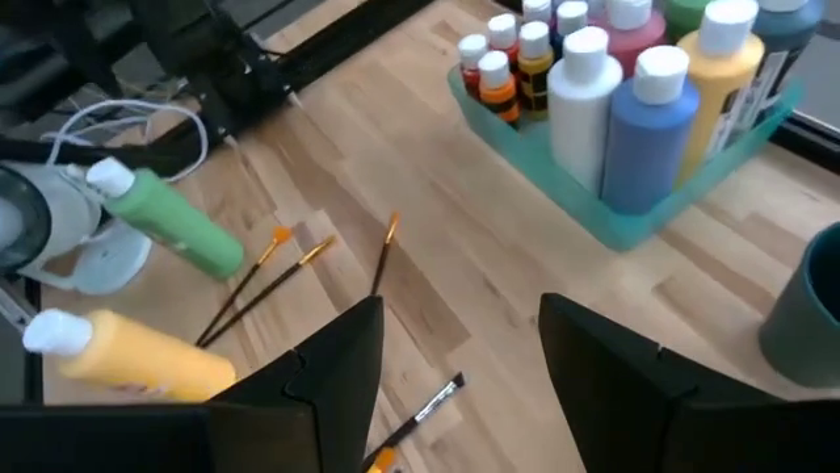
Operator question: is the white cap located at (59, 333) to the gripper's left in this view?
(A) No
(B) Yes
(B) Yes
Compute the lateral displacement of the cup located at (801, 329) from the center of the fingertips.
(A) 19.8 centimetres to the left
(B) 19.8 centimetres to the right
(B) 19.8 centimetres to the right
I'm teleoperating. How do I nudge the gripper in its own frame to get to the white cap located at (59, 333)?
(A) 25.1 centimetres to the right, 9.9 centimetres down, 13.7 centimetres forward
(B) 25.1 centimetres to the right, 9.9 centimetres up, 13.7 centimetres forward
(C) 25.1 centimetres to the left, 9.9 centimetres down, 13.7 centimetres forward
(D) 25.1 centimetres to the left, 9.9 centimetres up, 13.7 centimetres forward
(C) 25.1 centimetres to the left, 9.9 centimetres down, 13.7 centimetres forward
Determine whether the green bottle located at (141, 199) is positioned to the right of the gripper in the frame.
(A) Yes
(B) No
(B) No
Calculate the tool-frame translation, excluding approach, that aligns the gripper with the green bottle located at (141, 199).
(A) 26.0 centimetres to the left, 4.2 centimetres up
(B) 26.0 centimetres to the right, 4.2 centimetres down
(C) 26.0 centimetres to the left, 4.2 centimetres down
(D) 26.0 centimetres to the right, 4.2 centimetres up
(C) 26.0 centimetres to the left, 4.2 centimetres down
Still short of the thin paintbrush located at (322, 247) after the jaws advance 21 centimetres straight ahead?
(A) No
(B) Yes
(B) Yes
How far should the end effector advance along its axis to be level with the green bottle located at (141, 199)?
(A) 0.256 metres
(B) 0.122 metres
(A) 0.256 metres
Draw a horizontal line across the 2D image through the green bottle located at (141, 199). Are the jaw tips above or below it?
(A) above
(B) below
(B) below
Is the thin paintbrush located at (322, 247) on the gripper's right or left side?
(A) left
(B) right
(A) left
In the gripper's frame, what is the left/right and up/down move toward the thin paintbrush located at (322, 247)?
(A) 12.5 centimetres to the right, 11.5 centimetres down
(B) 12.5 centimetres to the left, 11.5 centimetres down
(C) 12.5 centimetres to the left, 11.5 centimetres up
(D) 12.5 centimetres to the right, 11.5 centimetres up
(B) 12.5 centimetres to the left, 11.5 centimetres down
